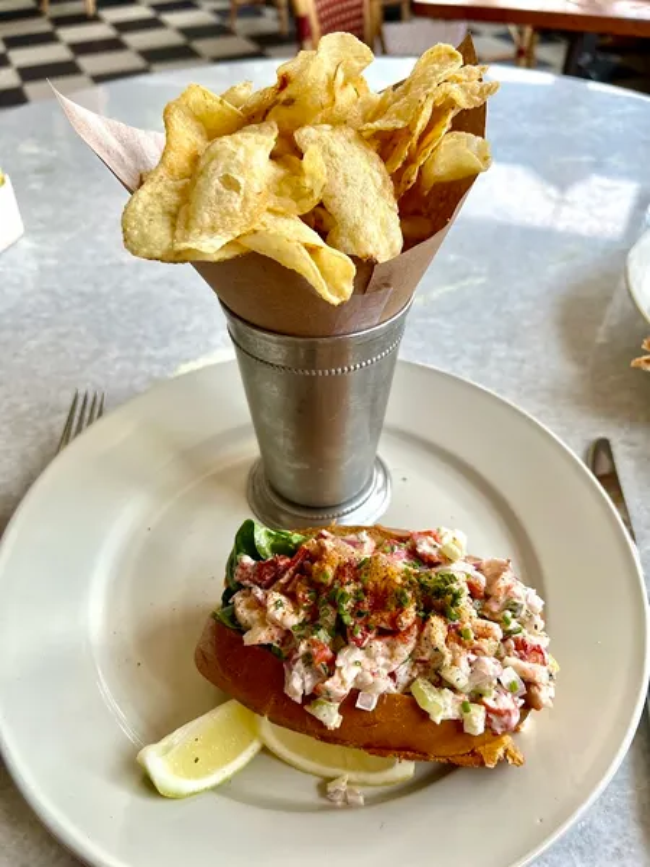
What's the depth to the potato chip at (x=356, y=192)?
Its depth is about 46.9 cm.

Can you measure the paper cone liner at (x=263, y=273) to the potato chip at (x=356, y=192)?
Around 5.0 cm.

What's the depth to the toasted bun?
Its depth is about 47.9 cm.

closer to camera: the metal julep cup at (x=318, y=422) or the paper cone liner?
the paper cone liner

How much distance lies between the lemon wedge at (x=332, y=757) and the toasted bun at (x=357, y=724), point to point?
approx 2.2 cm

Nearer to camera: the surface at (x=211, y=470), or the pile of potato chips?
The pile of potato chips is nearer.

